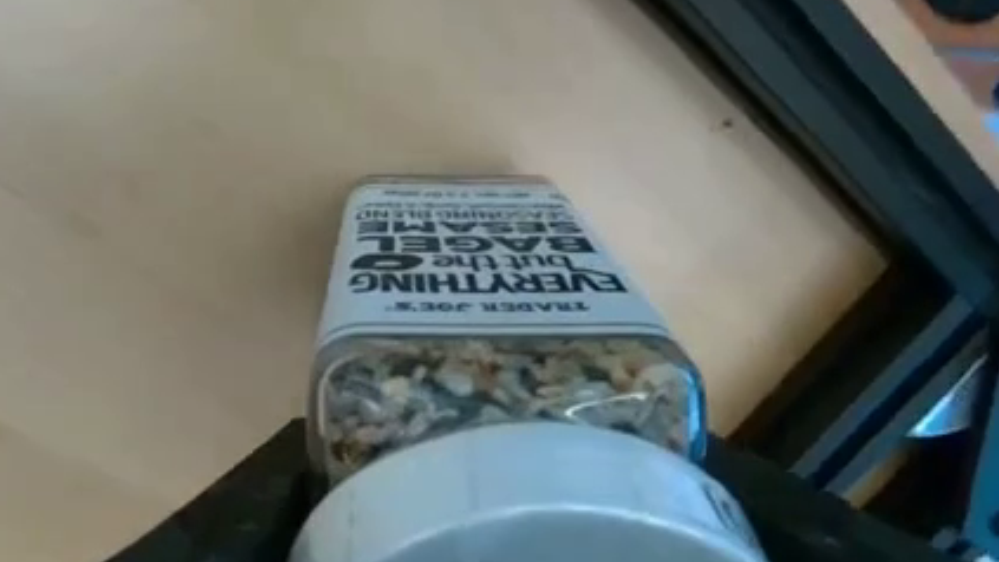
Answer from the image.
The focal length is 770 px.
Prompt: Would the black frame rail at pixel column 782, row 48 appear on the left or right if this photo were shown mirrored? Return JSON.
Response: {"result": "left"}

Prompt: The black frame rail at pixel column 782, row 48 never gets reached by a sideways scan starting at the image centre if the scan goes which way, right or left? Return JSON.
Response: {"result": "left"}

